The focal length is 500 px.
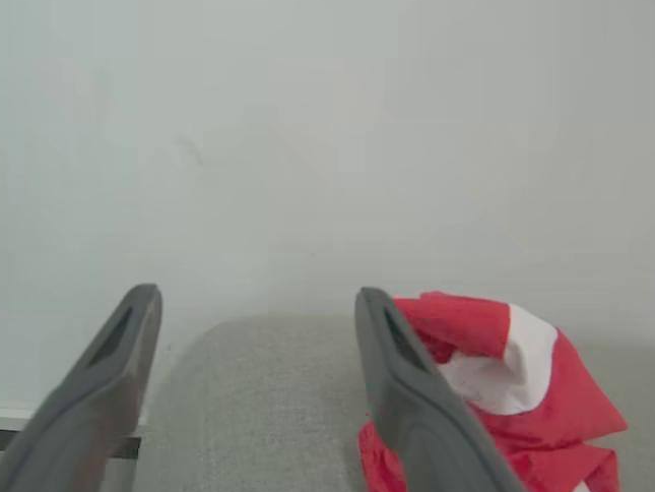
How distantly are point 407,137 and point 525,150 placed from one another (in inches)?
5.39

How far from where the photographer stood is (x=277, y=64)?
1.580 ft

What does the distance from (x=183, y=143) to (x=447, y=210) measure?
30.2 cm

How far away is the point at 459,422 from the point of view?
75 mm

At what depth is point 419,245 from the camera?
23.60 inches

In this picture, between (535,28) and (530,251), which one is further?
(530,251)

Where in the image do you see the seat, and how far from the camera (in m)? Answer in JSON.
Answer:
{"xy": [247, 464], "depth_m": 0.292}

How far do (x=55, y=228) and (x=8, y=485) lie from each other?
19.90 inches

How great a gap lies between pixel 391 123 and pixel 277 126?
11.8cm

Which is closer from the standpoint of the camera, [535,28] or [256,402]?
[256,402]

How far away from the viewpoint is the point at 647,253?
671 millimetres

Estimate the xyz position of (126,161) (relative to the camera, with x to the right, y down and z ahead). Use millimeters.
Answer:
(-204, -86, 486)

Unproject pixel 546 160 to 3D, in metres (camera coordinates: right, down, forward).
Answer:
(0.241, -0.095, 0.585)

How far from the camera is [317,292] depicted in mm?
599

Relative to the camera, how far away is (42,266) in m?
0.510

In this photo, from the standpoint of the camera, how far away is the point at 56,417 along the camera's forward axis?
0.229 ft

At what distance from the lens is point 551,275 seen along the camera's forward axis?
25.80 inches
